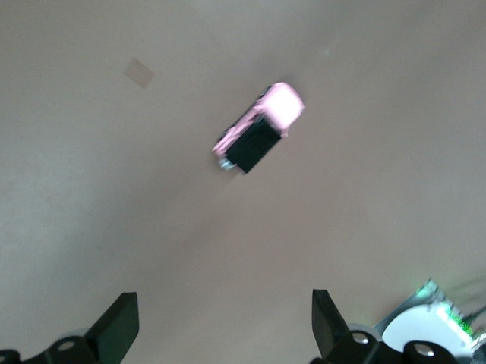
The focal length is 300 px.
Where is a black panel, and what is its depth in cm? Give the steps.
Location: (258, 136)
Edge pixels: (234, 164), (271, 126)
Size in pixels = sqrt((271 - 234)^2 + (164 - 126)^2) = 53 px
True size: about 6.4 cm
Distance = focal length * true size / size in pixels = 300 * 6.4 / 53 = 36.2 cm
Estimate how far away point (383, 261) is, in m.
0.544
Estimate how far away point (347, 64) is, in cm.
40.0
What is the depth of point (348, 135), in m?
0.439
